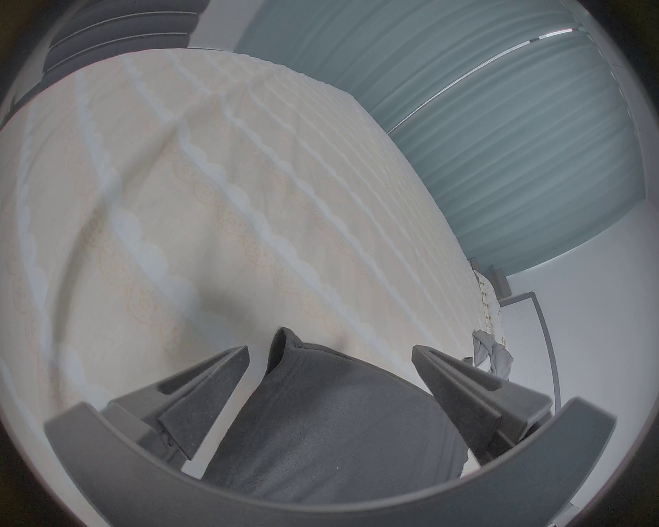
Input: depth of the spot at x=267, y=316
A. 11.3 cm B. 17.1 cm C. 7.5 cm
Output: A. 11.3 cm
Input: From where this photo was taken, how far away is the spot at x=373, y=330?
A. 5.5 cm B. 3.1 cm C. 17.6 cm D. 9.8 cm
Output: C. 17.6 cm
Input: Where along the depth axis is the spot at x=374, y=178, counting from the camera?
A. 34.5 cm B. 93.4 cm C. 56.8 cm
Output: A. 34.5 cm
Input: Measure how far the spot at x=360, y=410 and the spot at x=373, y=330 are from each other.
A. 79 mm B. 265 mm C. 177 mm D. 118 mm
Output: A. 79 mm
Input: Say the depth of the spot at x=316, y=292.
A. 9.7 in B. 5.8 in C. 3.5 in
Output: B. 5.8 in
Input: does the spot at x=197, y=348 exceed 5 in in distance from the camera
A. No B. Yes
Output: A. No
